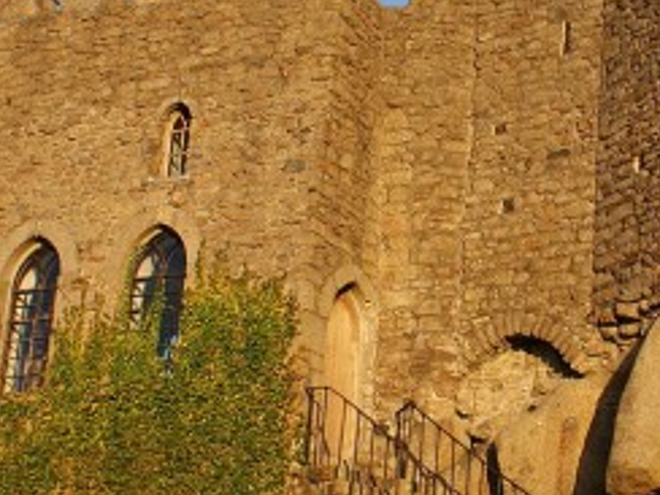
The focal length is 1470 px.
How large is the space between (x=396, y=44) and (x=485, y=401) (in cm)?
521

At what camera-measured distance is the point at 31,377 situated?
19.6 m

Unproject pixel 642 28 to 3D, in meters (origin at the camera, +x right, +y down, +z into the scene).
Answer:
(3.87, -2.72, 18.02)

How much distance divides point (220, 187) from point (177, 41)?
97.4 inches

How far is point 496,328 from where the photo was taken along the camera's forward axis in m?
18.3

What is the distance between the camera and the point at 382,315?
62.5ft

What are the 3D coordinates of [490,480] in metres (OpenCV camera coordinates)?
(1.82, 2.64, 16.59)

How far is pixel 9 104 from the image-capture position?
69.0ft

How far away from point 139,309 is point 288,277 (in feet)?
7.47

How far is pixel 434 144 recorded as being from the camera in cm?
1949

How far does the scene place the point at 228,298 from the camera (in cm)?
1781

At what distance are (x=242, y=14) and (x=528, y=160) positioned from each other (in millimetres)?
4279

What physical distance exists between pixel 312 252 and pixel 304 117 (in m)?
1.89

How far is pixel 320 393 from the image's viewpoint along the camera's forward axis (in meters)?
17.3

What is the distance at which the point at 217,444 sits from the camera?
1711 cm

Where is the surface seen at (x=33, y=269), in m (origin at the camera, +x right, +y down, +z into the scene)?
(-3.96, 0.29, 20.29)

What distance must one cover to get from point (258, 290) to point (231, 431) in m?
1.76

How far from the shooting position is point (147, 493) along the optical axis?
56.4 ft
